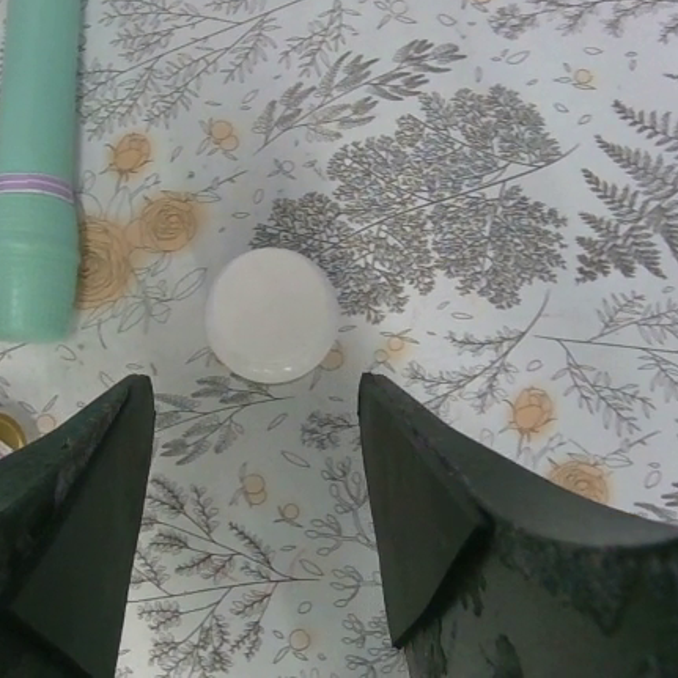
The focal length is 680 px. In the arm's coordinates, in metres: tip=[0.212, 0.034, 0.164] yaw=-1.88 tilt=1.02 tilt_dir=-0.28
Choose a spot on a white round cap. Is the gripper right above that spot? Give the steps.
White round cap: at (269, 313)
Spot straight below the gripper: (276, 401)
Offset right in the image: about 0.002 m
Offset up in the image: about 0.028 m
Image right, in the arm's axes = (cos(yaw), sin(yaw)) = (cos(-1.88), sin(-1.88)) = (-0.304, -0.953)
Image up, in the arm's axes = (-sin(yaw), cos(yaw)) = (0.953, -0.304)
Move = offset right * image right + offset up * image up = 0.002 * (-0.304, -0.953) + 0.028 * (0.953, -0.304) = (0.026, -0.010) m
Target = tip + move = (0.212, 0.034) + (0.026, -0.010) = (0.238, 0.024) m
Length of the move = sqrt(0.026^2 + (-0.010)^2) = 0.028 m
Lined up (within 0.02 m)? 0.028 >= 0.02, so no
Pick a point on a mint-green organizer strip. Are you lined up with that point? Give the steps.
Mint-green organizer strip: at (33, 143)
Spot straight below the gripper: (276, 401)
Offset right in the image: about -0.102 m
Offset up in the image: about 0.111 m
Image right, in the arm's axes = (cos(yaw), sin(yaw)) = (cos(-1.88), sin(-1.88)) = (-0.304, -0.953)
Image up, in the arm's axes = (-sin(yaw), cos(yaw)) = (0.953, -0.304)
Move = offset right * image right + offset up * image up = -0.102 * (-0.304, -0.953) + 0.111 * (0.953, -0.304) = (0.137, 0.063) m
Target = tip + move = (0.212, 0.034) + (0.137, 0.063) = (0.349, 0.097) m
Length of the move = sqrt(0.137^2 + 0.063^2) = 0.151 m
Lined up (within 0.02 m)? 0.151 >= 0.02, so no
